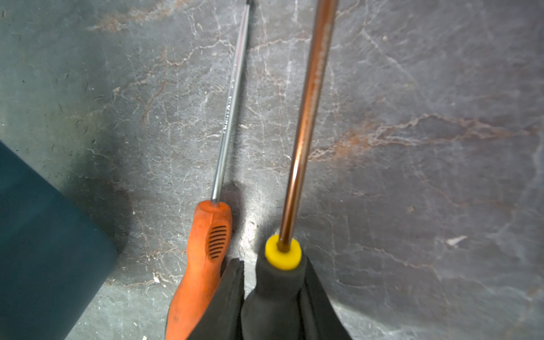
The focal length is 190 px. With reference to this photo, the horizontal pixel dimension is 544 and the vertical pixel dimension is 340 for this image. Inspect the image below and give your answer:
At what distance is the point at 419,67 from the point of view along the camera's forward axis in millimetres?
75

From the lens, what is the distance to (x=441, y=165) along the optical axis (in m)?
0.076

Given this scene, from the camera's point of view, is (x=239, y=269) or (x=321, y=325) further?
(x=239, y=269)

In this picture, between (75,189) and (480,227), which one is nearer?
(480,227)

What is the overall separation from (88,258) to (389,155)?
0.541 ft

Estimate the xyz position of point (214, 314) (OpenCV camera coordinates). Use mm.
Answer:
(-18, 48, 65)

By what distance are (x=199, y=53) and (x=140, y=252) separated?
13.4 cm

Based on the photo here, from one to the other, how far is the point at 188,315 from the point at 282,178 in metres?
0.080

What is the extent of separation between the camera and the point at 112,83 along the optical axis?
12.9cm

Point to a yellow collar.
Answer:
(282, 255)

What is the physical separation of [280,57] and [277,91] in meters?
0.015

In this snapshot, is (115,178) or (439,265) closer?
(439,265)

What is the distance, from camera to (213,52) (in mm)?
103

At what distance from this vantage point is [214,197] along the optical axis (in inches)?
3.95

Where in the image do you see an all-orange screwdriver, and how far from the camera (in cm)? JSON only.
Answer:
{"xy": [205, 250], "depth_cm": 9.3}

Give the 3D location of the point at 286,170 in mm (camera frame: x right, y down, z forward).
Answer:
(10, 2, 97)

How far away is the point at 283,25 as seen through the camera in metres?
0.090

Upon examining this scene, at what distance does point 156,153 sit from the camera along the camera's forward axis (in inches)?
4.86

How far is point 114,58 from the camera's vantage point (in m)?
0.125
